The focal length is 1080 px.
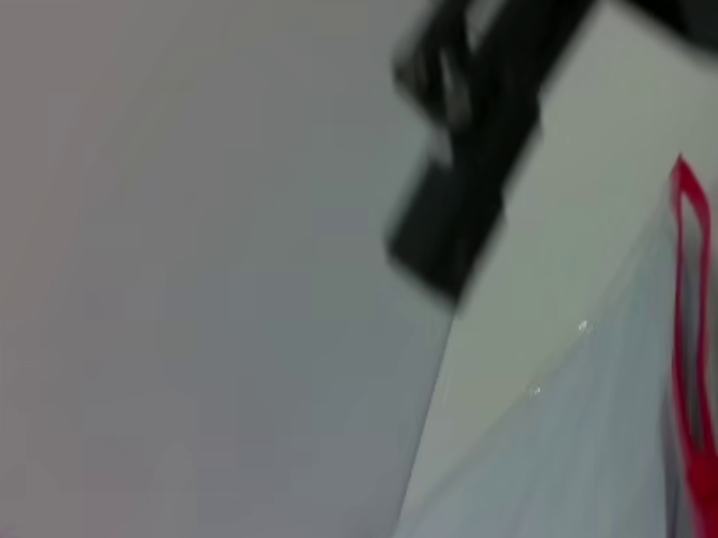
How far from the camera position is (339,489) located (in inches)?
19.15

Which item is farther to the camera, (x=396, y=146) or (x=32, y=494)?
(x=396, y=146)

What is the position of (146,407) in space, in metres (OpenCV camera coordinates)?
(-0.087, 0.057, 0.451)

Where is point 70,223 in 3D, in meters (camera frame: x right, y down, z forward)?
(-0.119, -0.019, 0.460)

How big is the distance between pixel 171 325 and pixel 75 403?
0.182ft

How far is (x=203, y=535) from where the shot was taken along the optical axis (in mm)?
445

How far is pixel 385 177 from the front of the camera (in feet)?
1.86

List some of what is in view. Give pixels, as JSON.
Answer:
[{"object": "zipper", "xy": [711, 526]}]

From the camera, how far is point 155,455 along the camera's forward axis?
1.461 feet

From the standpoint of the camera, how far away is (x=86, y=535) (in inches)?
16.48

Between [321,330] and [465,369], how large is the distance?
2.77 inches

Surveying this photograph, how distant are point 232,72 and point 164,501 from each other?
213mm

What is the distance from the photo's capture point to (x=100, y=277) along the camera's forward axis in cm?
45.9

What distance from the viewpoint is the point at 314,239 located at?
0.53 m

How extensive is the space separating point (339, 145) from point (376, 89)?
4.7cm

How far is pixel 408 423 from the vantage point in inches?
20.41
